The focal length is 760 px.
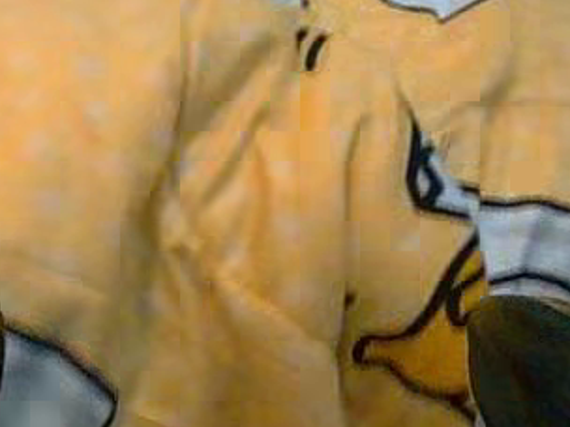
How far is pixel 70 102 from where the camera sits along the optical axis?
1.020 feet

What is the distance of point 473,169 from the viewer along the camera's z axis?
0.415 m

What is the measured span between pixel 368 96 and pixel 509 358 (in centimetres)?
27.4

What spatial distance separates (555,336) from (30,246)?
23.1 centimetres

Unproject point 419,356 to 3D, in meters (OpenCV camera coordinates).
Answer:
(0.058, 0.063, 0.343)

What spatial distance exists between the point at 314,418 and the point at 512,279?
136 mm

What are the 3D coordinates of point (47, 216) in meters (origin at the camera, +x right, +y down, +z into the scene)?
(-0.092, 0.001, 0.288)

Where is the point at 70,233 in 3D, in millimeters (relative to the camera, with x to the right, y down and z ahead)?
(-84, 8, 290)

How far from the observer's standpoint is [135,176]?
307mm

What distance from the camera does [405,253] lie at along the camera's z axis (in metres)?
0.337

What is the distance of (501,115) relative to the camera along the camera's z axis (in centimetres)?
46.2

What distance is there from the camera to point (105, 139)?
1.001 ft

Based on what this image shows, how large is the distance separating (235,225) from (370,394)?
0.101 metres

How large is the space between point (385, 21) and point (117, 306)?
1.034ft

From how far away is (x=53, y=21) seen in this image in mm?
341

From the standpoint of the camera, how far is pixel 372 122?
0.352 meters

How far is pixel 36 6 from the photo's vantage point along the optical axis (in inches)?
13.72

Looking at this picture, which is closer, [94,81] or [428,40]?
[94,81]

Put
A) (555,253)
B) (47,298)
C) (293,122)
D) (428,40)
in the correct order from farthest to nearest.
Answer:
(428,40), (555,253), (293,122), (47,298)

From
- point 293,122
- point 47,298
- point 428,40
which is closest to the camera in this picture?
point 47,298

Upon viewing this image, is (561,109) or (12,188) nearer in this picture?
(12,188)

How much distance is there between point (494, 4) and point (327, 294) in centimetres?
34.8

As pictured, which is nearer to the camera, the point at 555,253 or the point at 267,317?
the point at 267,317
